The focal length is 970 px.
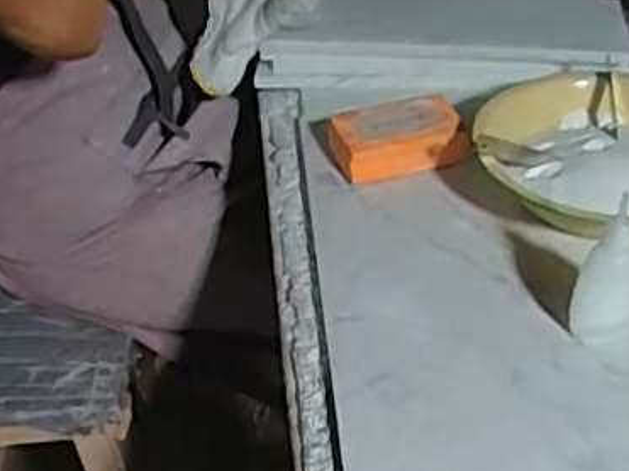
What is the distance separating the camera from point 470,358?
0.557m

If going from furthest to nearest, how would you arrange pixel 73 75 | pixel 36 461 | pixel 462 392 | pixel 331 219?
1. pixel 36 461
2. pixel 73 75
3. pixel 331 219
4. pixel 462 392

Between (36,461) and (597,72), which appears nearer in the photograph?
(597,72)

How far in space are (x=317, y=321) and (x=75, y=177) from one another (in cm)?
29.0

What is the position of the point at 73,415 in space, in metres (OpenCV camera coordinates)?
(-0.188, 0.141, 0.776)

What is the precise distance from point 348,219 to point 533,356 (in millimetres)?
180

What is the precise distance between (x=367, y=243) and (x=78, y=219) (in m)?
0.265

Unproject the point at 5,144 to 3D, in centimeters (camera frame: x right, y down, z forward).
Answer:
(-23.3, -6.9, 75.4)

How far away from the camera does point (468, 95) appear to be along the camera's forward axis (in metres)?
0.794

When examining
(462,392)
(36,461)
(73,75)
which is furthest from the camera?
(36,461)

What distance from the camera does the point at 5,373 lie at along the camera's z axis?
0.814m

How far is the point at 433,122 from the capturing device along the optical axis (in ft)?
2.299

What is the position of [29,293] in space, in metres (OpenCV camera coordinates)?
(-0.246, 0.051, 0.862)

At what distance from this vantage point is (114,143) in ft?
2.643

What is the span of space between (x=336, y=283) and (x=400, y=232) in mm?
66

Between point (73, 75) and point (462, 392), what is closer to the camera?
point (462, 392)

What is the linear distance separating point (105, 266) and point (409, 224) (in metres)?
0.275

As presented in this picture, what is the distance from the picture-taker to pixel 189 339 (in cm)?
86.0

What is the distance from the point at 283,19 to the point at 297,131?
0.089m

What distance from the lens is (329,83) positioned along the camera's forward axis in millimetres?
804

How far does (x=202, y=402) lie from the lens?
116.5cm

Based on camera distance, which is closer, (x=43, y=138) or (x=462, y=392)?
(x=462, y=392)

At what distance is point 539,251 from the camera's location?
63.2cm
